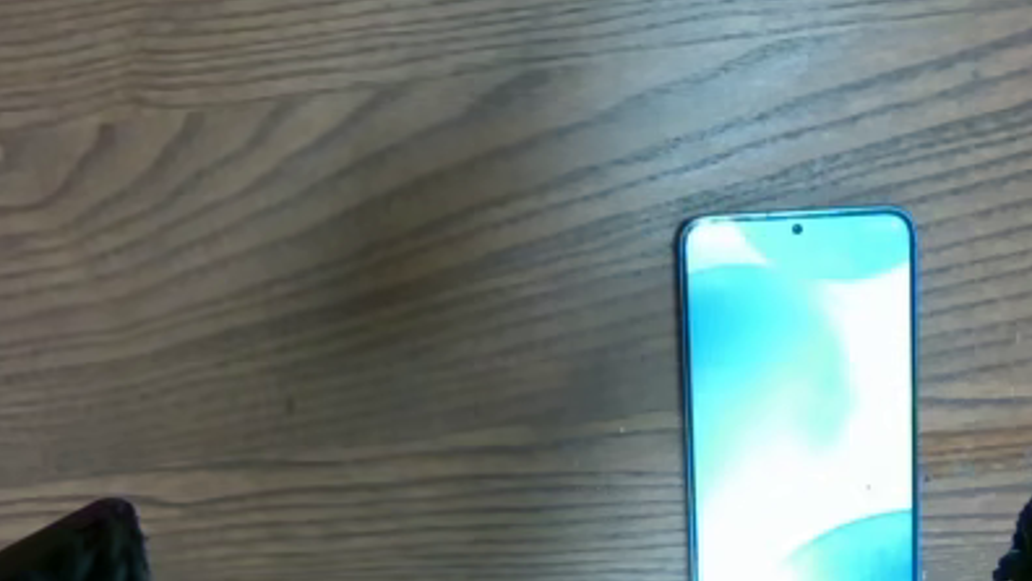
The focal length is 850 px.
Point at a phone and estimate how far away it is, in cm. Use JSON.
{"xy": [798, 277], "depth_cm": 27.2}
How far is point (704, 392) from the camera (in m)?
0.278
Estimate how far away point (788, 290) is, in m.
0.272
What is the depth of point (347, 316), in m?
0.287
